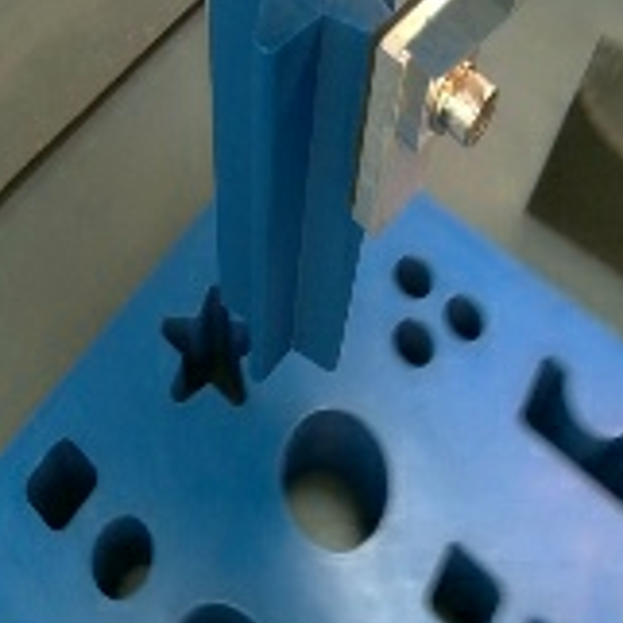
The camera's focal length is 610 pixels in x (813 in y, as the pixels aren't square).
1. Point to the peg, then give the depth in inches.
column 284, row 152, 5.0 inches
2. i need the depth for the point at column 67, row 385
9.7 inches
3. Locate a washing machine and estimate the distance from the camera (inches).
Not in the image
